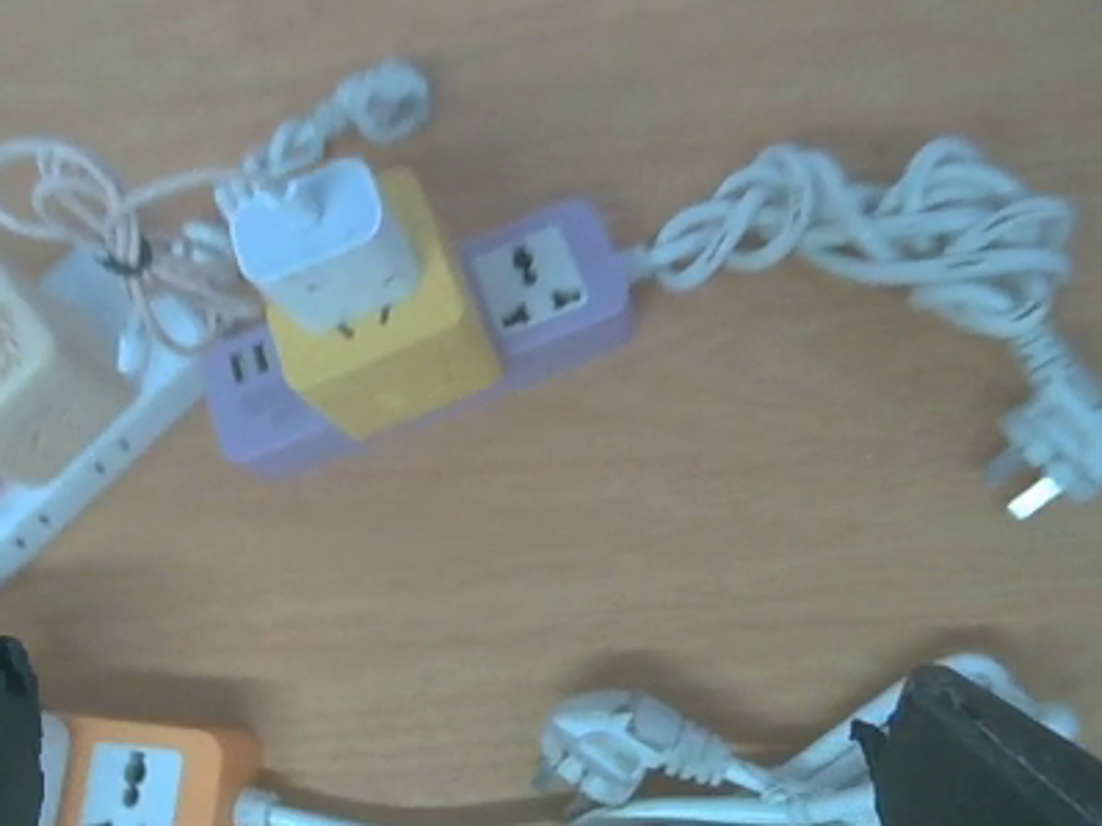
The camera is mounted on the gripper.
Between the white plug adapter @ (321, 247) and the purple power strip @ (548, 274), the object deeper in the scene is the purple power strip.
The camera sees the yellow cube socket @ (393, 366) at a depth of 13 inches.
